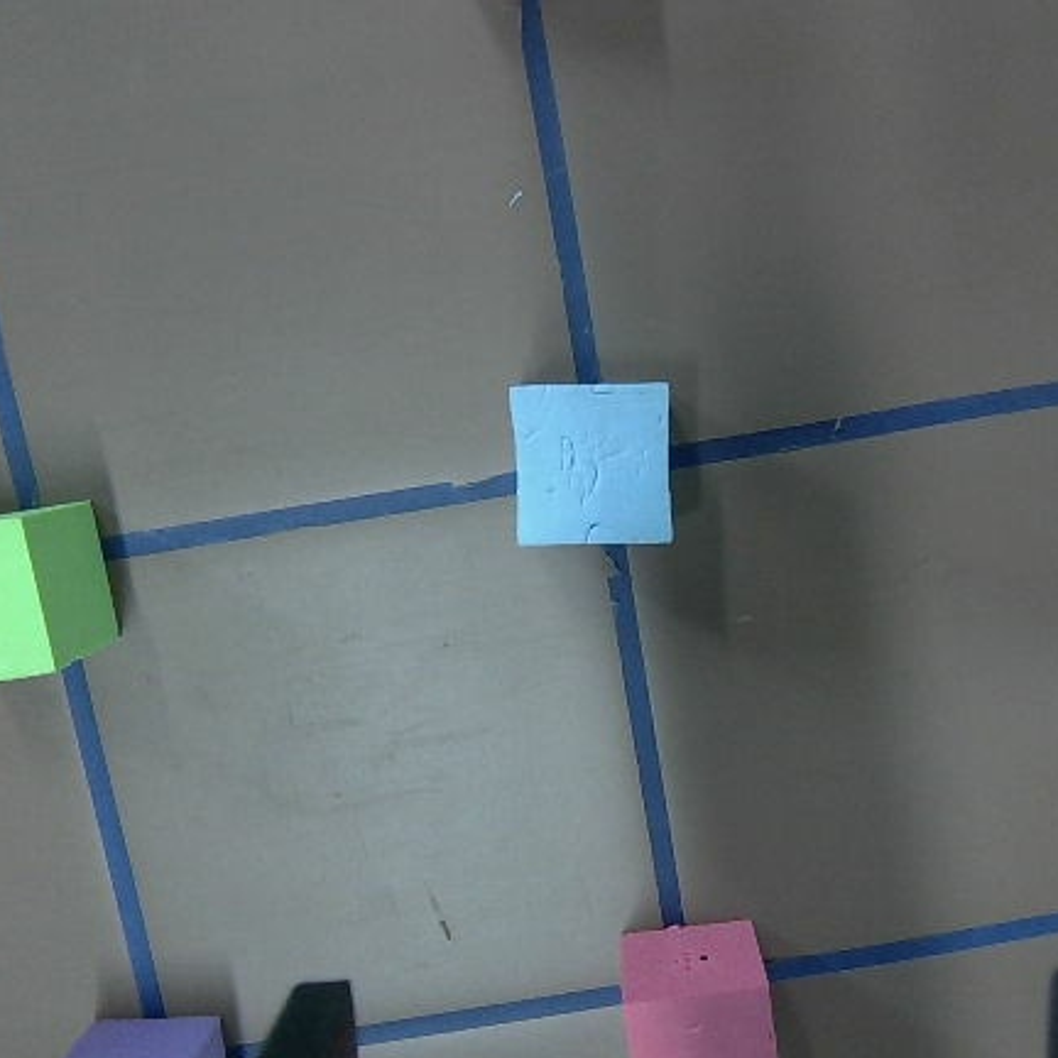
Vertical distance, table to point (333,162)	0.000 m
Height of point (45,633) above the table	0.061 m
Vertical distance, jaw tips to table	0.335 m
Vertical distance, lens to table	0.483 m
